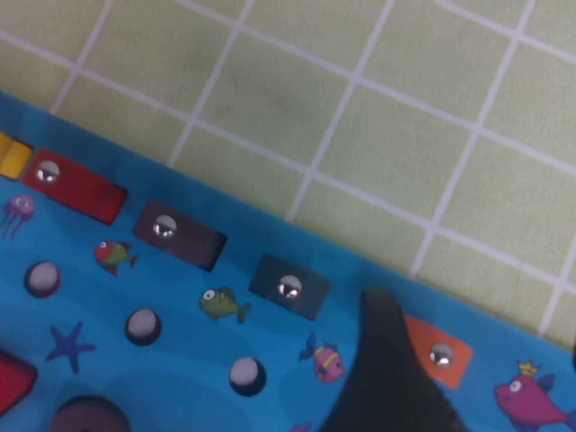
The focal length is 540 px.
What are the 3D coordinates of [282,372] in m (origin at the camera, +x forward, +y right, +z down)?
(0.183, 0.000, 0.050)

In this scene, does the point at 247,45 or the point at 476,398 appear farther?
the point at 247,45

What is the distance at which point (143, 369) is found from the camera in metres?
0.18

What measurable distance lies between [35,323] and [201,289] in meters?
0.06

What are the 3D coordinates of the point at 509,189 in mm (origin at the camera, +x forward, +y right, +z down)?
(194, 81, -12)

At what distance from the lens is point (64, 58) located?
20.5 centimetres

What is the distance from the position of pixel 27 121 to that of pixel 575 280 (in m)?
0.20

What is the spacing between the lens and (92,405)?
7.01 inches

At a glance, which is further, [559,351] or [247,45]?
[247,45]

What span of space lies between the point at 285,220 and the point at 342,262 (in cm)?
2.5

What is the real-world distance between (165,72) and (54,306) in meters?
0.09

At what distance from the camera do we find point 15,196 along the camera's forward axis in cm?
19.3

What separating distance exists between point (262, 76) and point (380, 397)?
0.15m

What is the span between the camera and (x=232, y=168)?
197mm

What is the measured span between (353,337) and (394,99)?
0.286ft

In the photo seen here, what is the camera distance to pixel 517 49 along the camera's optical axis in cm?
20.0

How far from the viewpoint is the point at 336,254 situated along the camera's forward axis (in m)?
0.19

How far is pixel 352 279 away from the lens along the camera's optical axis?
186mm

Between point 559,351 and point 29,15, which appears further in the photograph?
point 29,15

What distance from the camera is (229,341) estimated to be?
18.5 centimetres

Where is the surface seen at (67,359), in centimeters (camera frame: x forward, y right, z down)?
(18.5, -7.2, 4.6)
